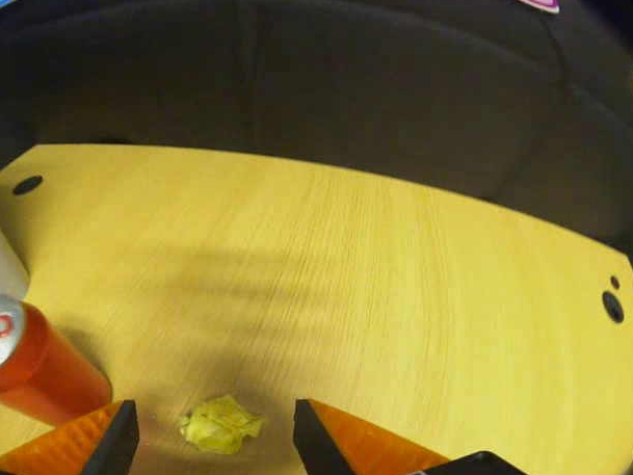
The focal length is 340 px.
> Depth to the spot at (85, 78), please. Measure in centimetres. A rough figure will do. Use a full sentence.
From the lens, the spot at (85, 78) is about 35 cm away.
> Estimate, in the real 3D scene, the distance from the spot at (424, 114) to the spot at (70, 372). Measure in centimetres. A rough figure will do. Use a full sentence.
The spot at (70, 372) lies at a distance from the spot at (424, 114) of about 47 cm.
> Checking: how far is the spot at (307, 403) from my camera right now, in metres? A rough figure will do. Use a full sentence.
The estimated depth of the spot at (307, 403) from the camera is 0.14 m.
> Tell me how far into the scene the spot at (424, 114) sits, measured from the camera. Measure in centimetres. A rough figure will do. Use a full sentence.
From where the picture was taken, the spot at (424, 114) is about 40 cm away.
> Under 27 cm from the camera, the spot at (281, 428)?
Yes
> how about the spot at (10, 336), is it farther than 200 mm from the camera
No
